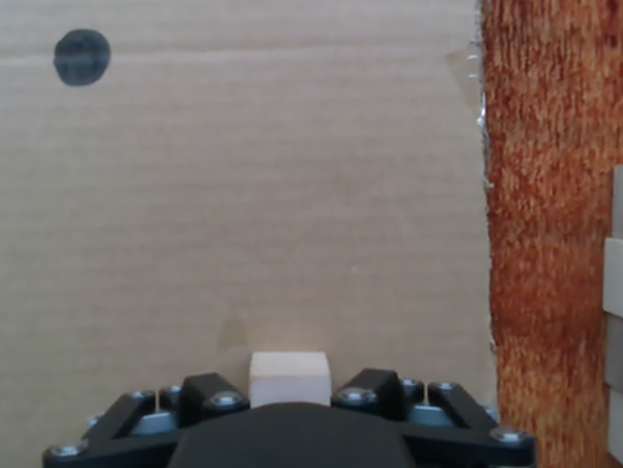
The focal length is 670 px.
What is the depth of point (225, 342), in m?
0.263
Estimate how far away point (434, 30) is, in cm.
26.3
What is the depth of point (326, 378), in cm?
23.3
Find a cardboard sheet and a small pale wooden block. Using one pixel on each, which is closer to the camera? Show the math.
Cardboard sheet: at (173, 216), depth ≈ 26.0 cm
Small pale wooden block: at (289, 378), depth ≈ 23.2 cm
Depths: 23.2 < 26.0
Answer: small pale wooden block
